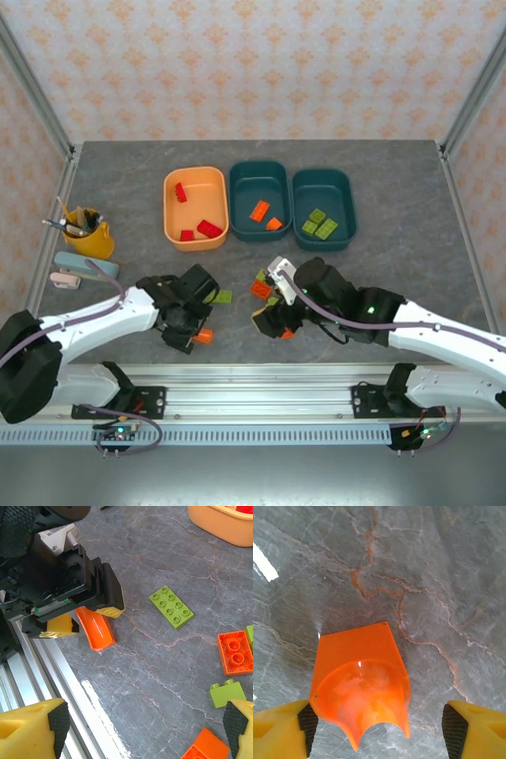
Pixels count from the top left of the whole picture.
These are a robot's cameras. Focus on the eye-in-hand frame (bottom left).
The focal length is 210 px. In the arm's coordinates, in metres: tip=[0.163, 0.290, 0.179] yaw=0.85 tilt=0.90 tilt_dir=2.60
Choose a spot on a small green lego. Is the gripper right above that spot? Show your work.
Small green lego: pixel (228, 693)
Where the gripper would land: (177, 717)
Error right in the image ≈ 0.056 m
Error up in the image ≈ 0.021 m
Image right, in the arm's axes = (cos(yaw), sin(yaw)) = (cos(0.85), sin(0.85)) = (0.660, 0.751)
Image up, in the arm's axes = (-sin(yaw), cos(yaw)) = (-0.751, 0.660)
Move = error right * image right + error up * image up = 0.056 * (0.660, 0.751) + 0.021 * (-0.751, 0.660) = (0.021, 0.056) m
Target = tip + move = (0.163, 0.290) + (0.021, 0.056) = (0.184, 0.346) m
Distance to move = sqrt(0.021^2 + 0.056^2) = 0.060 m
Lined up (within 0.02 m)? 0.060 >= 0.02, so no
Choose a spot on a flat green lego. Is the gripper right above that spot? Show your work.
Flat green lego: pixel (172, 607)
Where the gripper would land: (177, 717)
Error right in the image ≈ 0.003 m
Error up in the image ≈ 0.141 m
Image right, in the arm's axes = (cos(yaw), sin(yaw)) = (cos(0.85), sin(0.85)) = (0.660, 0.751)
Image up, in the arm's axes = (-sin(yaw), cos(yaw)) = (-0.751, 0.660)
Move = error right * image right + error up * image up = 0.003 * (0.660, 0.751) + 0.141 * (-0.751, 0.660) = (-0.104, 0.095) m
Target = tip + move = (0.163, 0.290) + (-0.104, 0.095) = (0.059, 0.385) m
Distance to move = sqrt((-0.104)^2 + 0.095^2) = 0.141 m
Lined up (within 0.02 m)? 0.141 >= 0.02, so no
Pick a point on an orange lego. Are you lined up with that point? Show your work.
Orange lego: pixel (205, 749)
Where the gripper would land: (177, 717)
Error right in the image ≈ 0.028 m
Error up in the image ≈ -0.030 m
Image right, in the arm's axes = (cos(yaw), sin(yaw)) = (cos(0.85), sin(0.85)) = (0.660, 0.751)
Image up, in the arm's axes = (-sin(yaw), cos(yaw)) = (-0.751, 0.660)
Move = error right * image right + error up * image up = 0.028 * (0.660, 0.751) + (-0.030) * (-0.751, 0.660) = (0.041, 0.001) m
Target = tip + move = (0.163, 0.290) + (0.041, 0.001) = (0.204, 0.291) m
Distance to move = sqrt(0.041^2 + 0.001^2) = 0.041 m
Lined up (within 0.02 m)? 0.041 >= 0.02, so no
